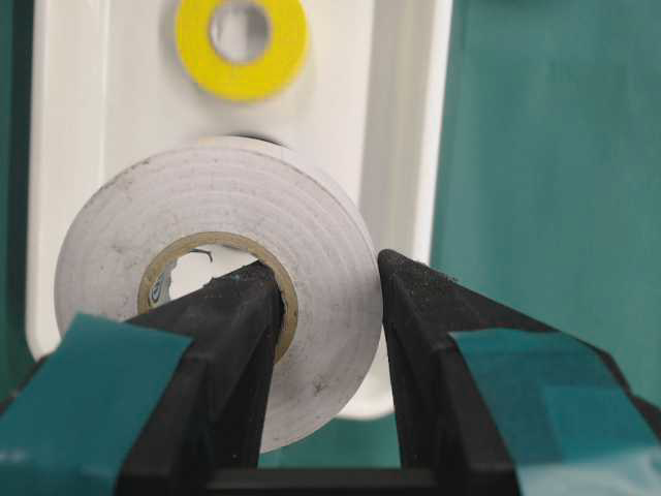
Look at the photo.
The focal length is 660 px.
Is the spot at (311,143) further away from the camera than the spot at (145,324)? Write 1 for yes and 0 for no. 1
Quick one: the spot at (100,448) nearer the lens than the spot at (323,63)? Write 1 for yes and 0 for no. 1
Please tell me the depth of the spot at (510,83) as seen from the camera. Give it in millimeters. No need to be exact. Digits only. 384
How far from the camera would you say the spot at (107,45) is? Give it in millimeters. No need to be exact. Digits only. 397
